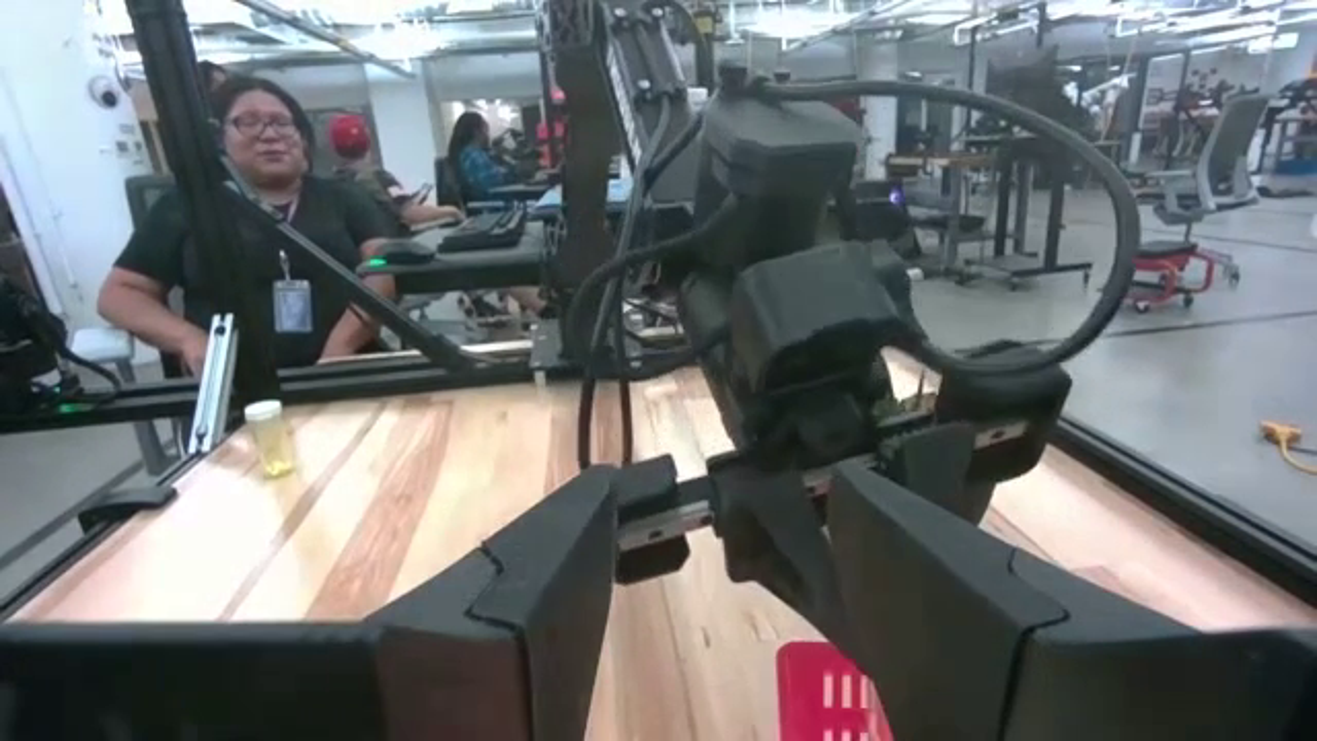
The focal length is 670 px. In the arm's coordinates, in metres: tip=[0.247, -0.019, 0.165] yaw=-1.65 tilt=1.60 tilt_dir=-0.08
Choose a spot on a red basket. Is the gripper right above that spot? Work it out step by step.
Red basket: pixel (830, 709)
Going straight down, the gripper lands: below the picture
Offset right in the picture ~ 0.051 m
Offset up in the picture ~ 0.103 m
Picture right, in the arm's axes = (cos(yaw), sin(yaw)) = (cos(-1.65), sin(-1.65)) = (-0.079, -0.997)
Picture up, in the arm's axes = (-sin(yaw), cos(yaw)) = (0.997, -0.079)
Move = offset right * picture right + offset up * picture up = 0.051 * (-0.079, -0.997) + 0.103 * (0.997, -0.079) = (0.099, -0.059) m
Goal = tip + move = (0.247, -0.019) + (0.099, -0.059) = (0.346, -0.078) m
Length of the move = sqrt(0.099**2 + (-0.059)**2) = 0.115 m
Lined up (within 0.02 m)? 0.115 >= 0.02, so no
